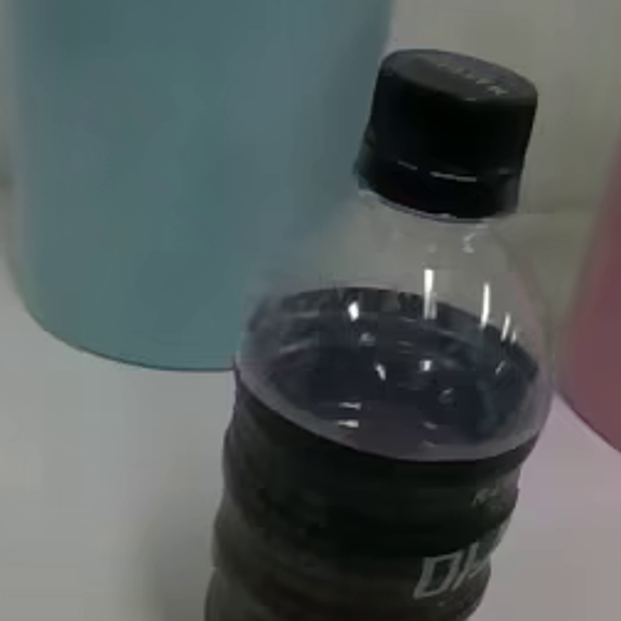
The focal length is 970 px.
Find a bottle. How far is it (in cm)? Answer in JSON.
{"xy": [376, 440], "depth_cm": 18.3}
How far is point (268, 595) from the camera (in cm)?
21.3
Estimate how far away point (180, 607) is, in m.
0.295
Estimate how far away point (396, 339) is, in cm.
18.5
